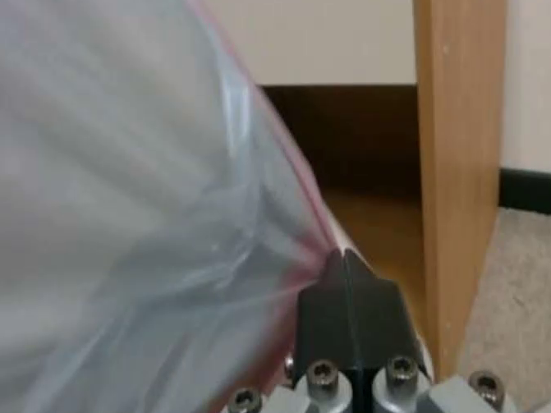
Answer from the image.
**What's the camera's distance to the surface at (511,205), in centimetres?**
56.8

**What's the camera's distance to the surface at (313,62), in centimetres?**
32.2

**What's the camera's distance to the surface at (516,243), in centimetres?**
52.1

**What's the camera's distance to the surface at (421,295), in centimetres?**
44.0

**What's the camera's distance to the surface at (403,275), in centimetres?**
47.2

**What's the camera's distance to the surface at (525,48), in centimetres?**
47.6

